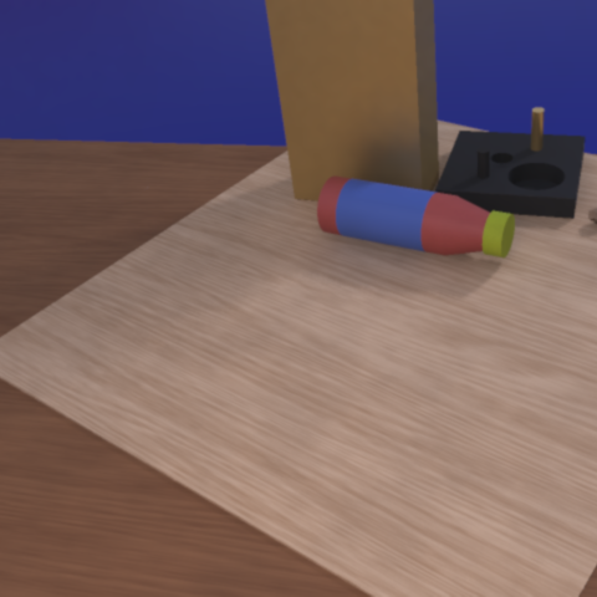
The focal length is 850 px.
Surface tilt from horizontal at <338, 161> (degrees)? 90 deg
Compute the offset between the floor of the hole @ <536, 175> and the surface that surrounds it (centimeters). 1.5 cm
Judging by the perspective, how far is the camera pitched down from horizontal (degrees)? 36 deg
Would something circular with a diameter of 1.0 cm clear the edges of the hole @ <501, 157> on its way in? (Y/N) Y
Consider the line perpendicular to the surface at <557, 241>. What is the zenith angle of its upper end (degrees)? 0 deg
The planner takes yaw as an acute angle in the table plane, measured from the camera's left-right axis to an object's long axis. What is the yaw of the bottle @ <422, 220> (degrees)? 29 deg
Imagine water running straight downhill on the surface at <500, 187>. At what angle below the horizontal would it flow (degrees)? 1 deg
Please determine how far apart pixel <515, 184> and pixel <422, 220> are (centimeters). 12.5 cm
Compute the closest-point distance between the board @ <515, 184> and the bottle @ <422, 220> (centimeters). 2.9 cm
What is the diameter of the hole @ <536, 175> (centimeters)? 4.3 cm
